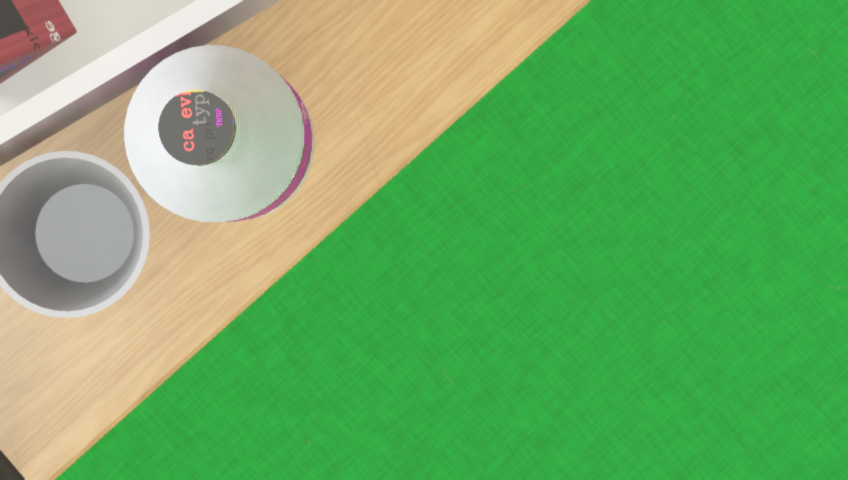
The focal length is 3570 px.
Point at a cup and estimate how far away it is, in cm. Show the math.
Pixel: (70, 234)
Edges: (75, 152), (75, 316)
Size in pixels = 316 - 152 = 164 px
Actual size: about 7.5 cm
Depth = focal length * actual size / size in pixels = 3570 * 7.5 / 164 = 163.3 cm
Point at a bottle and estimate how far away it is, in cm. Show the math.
Pixel: (218, 135)
Edges: (219, 45), (219, 221)
Size in pixels = 221 - 45 = 176 px
Actual size: about 7.5 cm
Depth = focal length * actual size / size in pixels = 3570 * 7.5 / 176 = 152.1 cm
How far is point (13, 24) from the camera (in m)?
1.643
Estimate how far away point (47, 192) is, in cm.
169.7
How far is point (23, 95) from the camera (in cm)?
171.2
